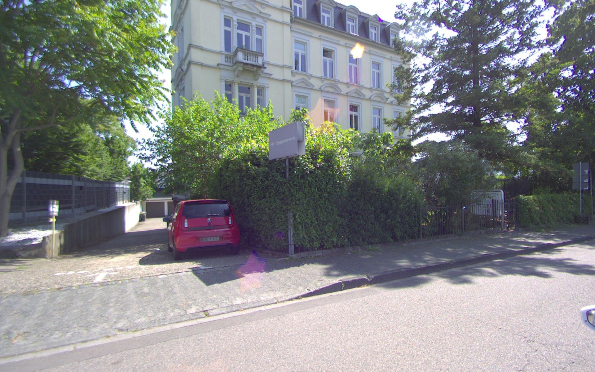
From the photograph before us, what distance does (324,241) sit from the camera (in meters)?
7.62

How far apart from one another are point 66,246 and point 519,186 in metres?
21.5

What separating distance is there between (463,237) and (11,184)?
45.9 ft

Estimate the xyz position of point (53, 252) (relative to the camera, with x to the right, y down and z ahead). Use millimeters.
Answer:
(-7759, 1933, 9612)

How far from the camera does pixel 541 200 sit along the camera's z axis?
13.3 m

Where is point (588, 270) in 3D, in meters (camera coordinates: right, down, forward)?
(5.71, 1.56, 6.03)

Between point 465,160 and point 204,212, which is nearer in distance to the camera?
point 204,212

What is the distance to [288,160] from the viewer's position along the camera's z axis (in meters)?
7.24

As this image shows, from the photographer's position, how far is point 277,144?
7.26 metres

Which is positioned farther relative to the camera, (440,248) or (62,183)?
(62,183)

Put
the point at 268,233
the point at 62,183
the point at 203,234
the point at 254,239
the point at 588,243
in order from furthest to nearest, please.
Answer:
the point at 62,183, the point at 588,243, the point at 254,239, the point at 268,233, the point at 203,234

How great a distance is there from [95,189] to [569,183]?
87.0ft

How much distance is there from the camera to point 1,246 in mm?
8304

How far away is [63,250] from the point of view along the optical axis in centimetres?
1038

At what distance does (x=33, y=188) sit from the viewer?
11368 mm

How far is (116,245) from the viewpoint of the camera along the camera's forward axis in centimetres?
1214

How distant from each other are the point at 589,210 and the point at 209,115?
21922mm

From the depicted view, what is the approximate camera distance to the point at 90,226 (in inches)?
570

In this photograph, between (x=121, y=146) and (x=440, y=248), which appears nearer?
(x=440, y=248)

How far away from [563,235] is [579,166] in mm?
7597

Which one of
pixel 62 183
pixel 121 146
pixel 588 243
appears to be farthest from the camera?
pixel 121 146

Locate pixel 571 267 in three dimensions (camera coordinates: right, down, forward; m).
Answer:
(5.54, 1.56, 6.22)

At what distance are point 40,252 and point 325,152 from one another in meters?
8.60
